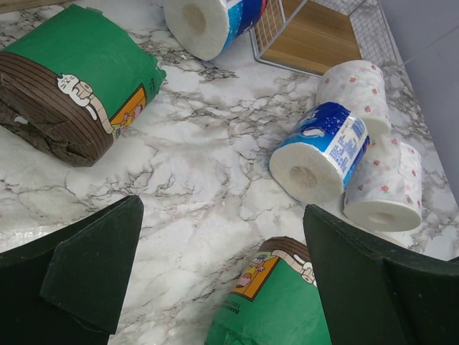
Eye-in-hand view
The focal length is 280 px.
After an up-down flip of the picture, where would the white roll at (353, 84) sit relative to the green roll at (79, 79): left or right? right
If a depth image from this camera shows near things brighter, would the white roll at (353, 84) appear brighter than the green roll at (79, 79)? no
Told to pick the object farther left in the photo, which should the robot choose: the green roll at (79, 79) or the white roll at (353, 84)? the green roll
